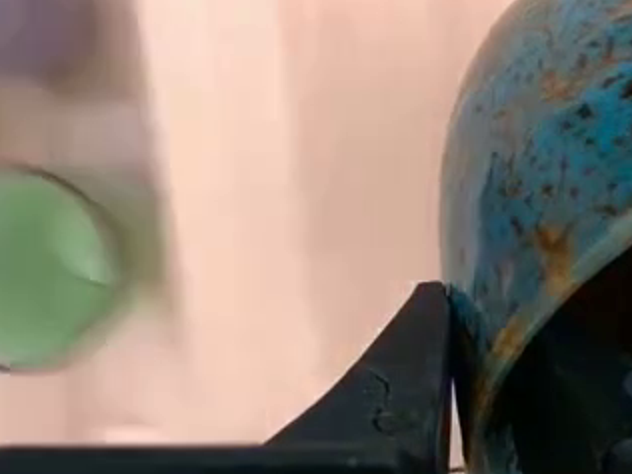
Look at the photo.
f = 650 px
* **the spot at pixel <277, 291> depth estimate:** 0.239 meters
* **the spot at pixel <21, 263> vs the spot at pixel <595, 105> nearer:** the spot at pixel <595, 105>
* **the spot at pixel <181, 137> camera distance:** 0.233 meters
